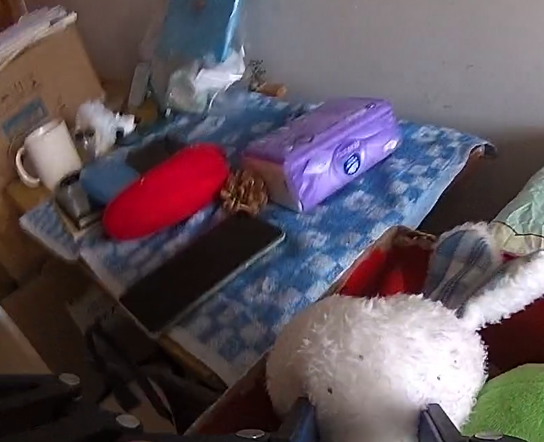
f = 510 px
depth of pixel (200, 183)
A rough figure will do. Answer in a sentence.
The camera is 56 centimetres from pixel (200, 183).
Is pixel (292, 190) further back in the scene than pixel (252, 93)?
no
What's the camera's distance to pixel (87, 304)? A rough figure will do. Tell me briefly.
Somewhere near 123 centimetres.
For this image, is the camera closer to pixel (530, 352) or not, when compared with pixel (538, 32)?
yes
